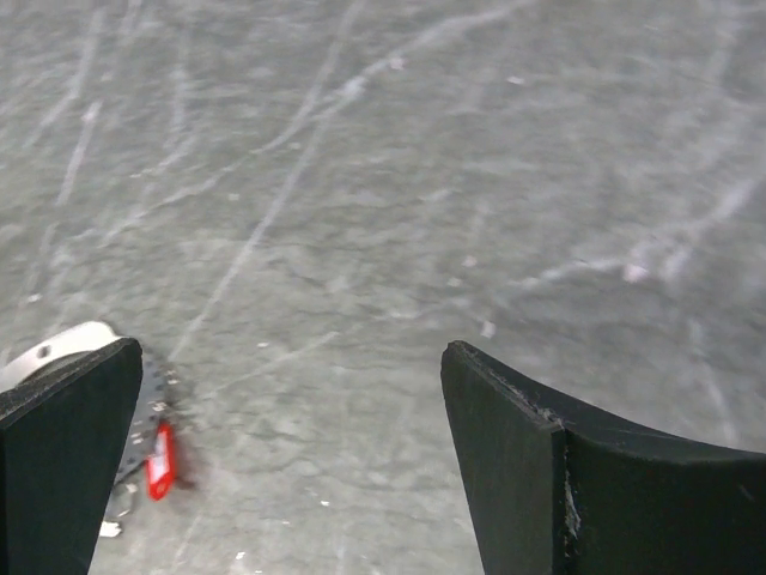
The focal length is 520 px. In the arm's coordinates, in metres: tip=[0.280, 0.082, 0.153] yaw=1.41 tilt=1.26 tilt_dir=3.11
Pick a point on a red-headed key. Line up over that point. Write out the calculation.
Red-headed key: pixel (162, 470)
Going straight down, the gripper lands at: (401, 411)
Offset right in the image ≈ -0.136 m
Offset up in the image ≈ -0.029 m
Image right, in the arm's axes = (cos(yaw), sin(yaw)) = (cos(1.41), sin(1.41)) = (0.160, 0.987)
Image up, in the arm's axes = (-sin(yaw), cos(yaw)) = (-0.987, 0.160)
Move = offset right × image right + offset up × image up = -0.136 × (0.160, 0.987) + (-0.029) × (-0.987, 0.160) = (0.007, -0.139) m
Target = tip + move = (0.280, 0.082) + (0.007, -0.139) = (0.287, -0.057) m
Length of the move = √(0.007² + (-0.139)²) = 0.139 m
Lined up to begin with (within 0.02 m)? 0.139 ≥ 0.02, so no
